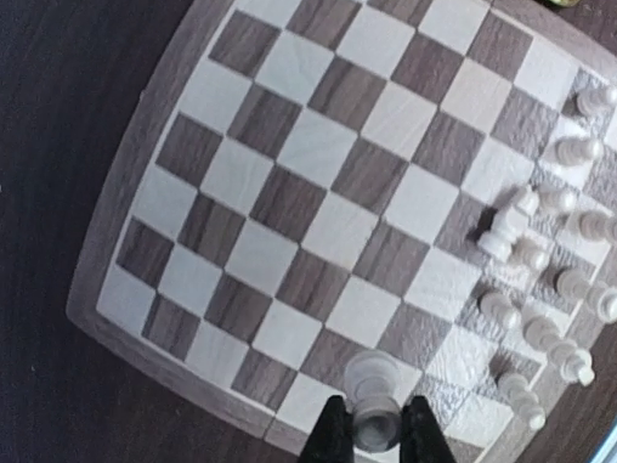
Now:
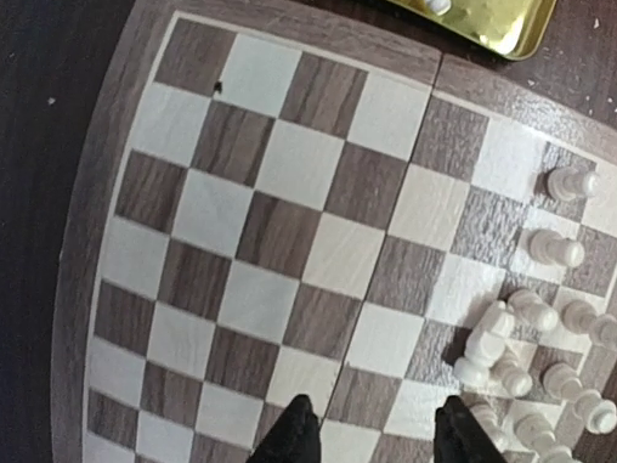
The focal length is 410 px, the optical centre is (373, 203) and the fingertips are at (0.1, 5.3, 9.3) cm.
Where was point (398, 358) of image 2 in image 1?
[431, 224]
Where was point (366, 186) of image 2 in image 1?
[427, 67]
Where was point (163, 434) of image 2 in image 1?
[191, 271]
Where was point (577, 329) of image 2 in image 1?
[594, 235]
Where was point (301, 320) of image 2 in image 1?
[352, 169]
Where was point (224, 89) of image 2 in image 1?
out of view
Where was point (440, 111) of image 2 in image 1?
[495, 24]
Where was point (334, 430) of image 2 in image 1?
[358, 288]
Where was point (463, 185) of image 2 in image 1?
[507, 83]
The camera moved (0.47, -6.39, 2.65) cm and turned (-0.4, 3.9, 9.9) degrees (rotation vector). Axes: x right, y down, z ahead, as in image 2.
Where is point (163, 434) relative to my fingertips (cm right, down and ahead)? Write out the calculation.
Match in image 1: (191, 271)
Lens distortion: too large to triangulate
Depth by eye ~ 16.4 cm
Right of the camera ~ -10.5 cm
Down from the camera ~ 11.5 cm
Offset = (right, down, depth) - fingertips = (-10.5, 11.5, 16.4) - (0.1, 5.3, 9.3) = (-10.6, 6.2, 7.1) cm
Would the fingertips close on that exact spot? no
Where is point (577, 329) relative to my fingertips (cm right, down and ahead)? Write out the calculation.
Match in image 1: (594, 235)
Lens distortion: too large to triangulate
Depth by eye ~ 17.0 cm
Right of the camera ~ 9.6 cm
Down from the camera ~ 6.0 cm
Offset = (right, down, depth) - fingertips = (9.6, 6.0, 17.0) - (0.1, 5.3, 9.3) = (9.5, 0.7, 7.7) cm
Would the fingertips close on that exact spot? no
